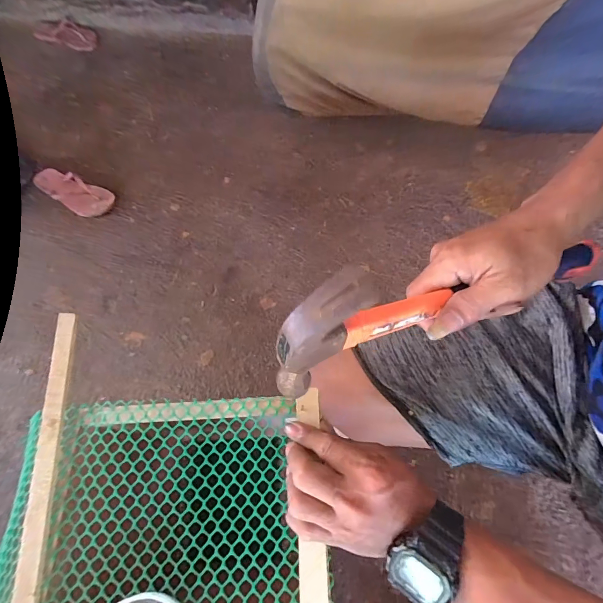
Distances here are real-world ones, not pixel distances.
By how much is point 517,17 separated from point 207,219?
702 mm

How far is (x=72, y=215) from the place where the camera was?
0.90 m

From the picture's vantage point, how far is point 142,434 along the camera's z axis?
1.114 ft

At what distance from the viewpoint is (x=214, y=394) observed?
71.7 centimetres

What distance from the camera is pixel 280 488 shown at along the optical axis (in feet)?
1.08

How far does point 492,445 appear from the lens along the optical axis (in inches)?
15.53

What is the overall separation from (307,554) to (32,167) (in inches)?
45.71

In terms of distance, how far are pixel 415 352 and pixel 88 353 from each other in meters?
0.68

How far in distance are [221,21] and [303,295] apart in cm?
100.1

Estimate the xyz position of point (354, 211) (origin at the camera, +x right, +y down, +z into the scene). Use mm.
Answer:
(134, -226, 895)

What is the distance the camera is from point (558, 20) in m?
0.53

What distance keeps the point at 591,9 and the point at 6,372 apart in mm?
1211

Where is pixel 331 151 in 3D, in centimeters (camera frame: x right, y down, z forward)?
(8.3, -41.4, 97.9)

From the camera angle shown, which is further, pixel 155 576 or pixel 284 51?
pixel 284 51

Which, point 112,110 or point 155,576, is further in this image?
point 112,110

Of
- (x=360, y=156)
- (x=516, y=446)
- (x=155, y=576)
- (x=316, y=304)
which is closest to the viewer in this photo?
(x=316, y=304)

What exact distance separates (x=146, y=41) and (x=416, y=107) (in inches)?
38.75

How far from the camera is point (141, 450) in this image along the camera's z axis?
1.097 ft

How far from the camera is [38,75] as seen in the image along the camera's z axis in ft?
3.66

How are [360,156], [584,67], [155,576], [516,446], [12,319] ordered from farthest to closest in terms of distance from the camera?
[360,156]
[12,319]
[584,67]
[516,446]
[155,576]

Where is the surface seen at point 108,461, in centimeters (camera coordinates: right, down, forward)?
(-17.9, 14.8, 33.1)

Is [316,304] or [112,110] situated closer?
[316,304]

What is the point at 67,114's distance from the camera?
3.478 feet
